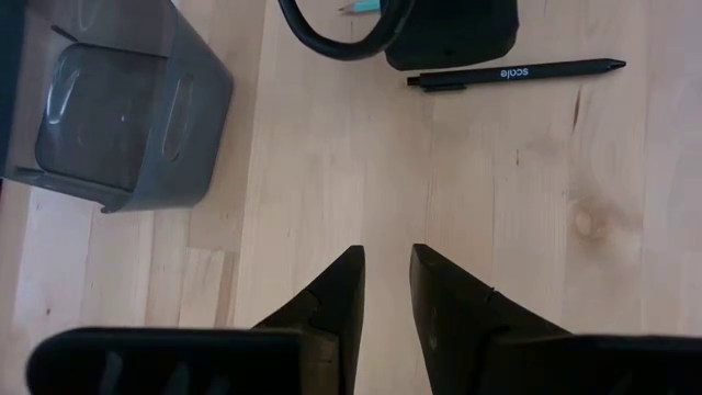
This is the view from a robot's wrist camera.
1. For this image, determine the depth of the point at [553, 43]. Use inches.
9.9
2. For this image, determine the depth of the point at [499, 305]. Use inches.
2.6
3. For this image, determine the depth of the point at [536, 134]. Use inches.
9.8
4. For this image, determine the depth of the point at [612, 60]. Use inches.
9.5
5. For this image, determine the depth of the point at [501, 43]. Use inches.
6.6
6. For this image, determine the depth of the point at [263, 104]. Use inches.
11.3
